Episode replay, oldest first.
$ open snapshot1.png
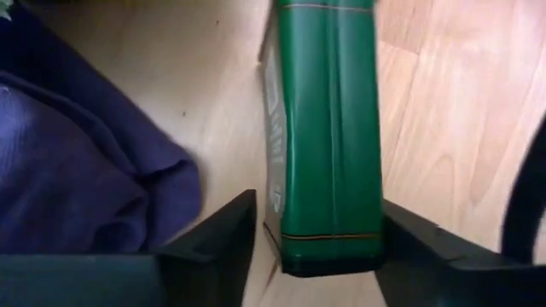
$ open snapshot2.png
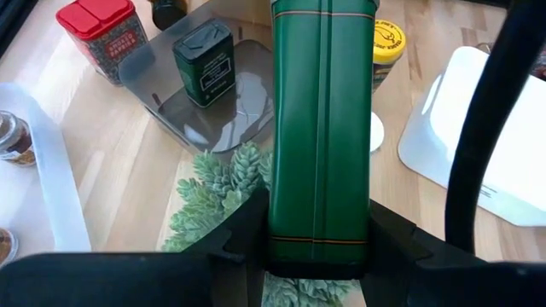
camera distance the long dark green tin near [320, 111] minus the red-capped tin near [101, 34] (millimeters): -197
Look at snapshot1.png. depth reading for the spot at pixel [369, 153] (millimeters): 74
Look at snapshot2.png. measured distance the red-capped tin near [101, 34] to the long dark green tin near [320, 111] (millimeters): 295
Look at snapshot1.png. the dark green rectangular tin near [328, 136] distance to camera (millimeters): 73
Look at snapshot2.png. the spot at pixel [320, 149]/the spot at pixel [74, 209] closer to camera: spot at pixel [320, 149]
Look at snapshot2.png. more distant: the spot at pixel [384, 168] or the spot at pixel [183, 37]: spot at pixel [384, 168]
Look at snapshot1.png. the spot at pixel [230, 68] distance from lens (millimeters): 139
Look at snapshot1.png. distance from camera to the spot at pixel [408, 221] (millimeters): 77
